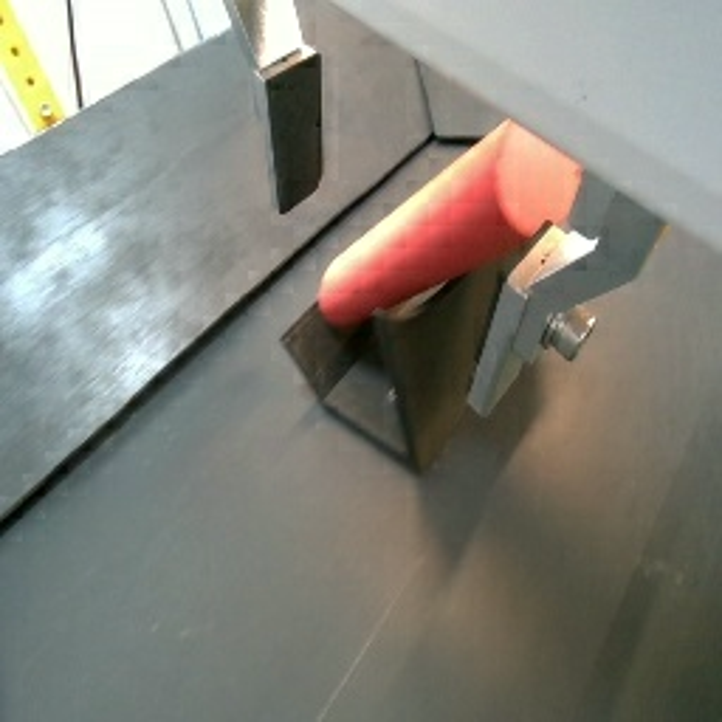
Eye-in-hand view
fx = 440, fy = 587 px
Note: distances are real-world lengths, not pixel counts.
Any idea how far pixel (184, 80) is from pixel (337, 641)? Answer: 42.1 centimeters.
So how far away from us is pixel (184, 80) in this picture? Answer: 43.5 centimeters.
Quick one: pixel (337, 641) nearer the lens than pixel (86, 638)? Yes or no? Answer: Yes.
Depth estimate for pixel (337, 633), please. Answer: 18.9 centimeters.
Work out which of pixel (263, 269) and pixel (463, 204) is closer to the camera. Answer: Pixel (463, 204).
Tell me the distance from the viewpoint to pixel (269, 461). Answer: 26.8 centimeters.
how far pixel (263, 269) from pixel (269, 461) Answer: 17.8 centimeters.
